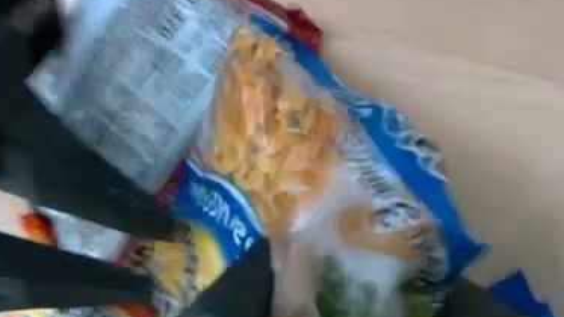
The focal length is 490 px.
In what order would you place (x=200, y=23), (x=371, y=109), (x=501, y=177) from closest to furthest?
(x=371, y=109), (x=501, y=177), (x=200, y=23)

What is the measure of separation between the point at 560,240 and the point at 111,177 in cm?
12.4

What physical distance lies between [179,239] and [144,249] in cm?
1.6

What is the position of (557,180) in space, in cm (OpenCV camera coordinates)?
(6.9, 0.6, 12.4)

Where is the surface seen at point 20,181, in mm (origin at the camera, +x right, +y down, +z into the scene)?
(-81, 7, 150)

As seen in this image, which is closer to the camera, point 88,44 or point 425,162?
point 425,162

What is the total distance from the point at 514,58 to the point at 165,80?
105mm

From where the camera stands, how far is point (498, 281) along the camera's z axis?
131 mm

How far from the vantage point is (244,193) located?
0.121 metres

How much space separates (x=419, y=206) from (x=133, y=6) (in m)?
0.131

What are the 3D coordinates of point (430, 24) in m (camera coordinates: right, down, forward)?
(0.043, -0.039, 0.145)

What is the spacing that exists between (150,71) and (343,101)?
0.263 ft

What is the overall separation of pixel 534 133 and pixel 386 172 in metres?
0.054

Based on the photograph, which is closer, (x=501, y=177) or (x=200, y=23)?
(x=501, y=177)

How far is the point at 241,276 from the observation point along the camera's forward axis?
81 mm

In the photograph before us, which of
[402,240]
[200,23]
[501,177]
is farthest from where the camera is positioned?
[200,23]

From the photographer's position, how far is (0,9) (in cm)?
16.1

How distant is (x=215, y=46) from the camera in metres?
0.158

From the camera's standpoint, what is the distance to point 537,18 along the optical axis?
0.129 metres

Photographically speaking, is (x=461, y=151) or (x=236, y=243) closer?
(x=236, y=243)

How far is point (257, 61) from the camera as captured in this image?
136 millimetres

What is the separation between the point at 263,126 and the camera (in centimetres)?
12.4

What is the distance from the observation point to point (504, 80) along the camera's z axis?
0.133 m
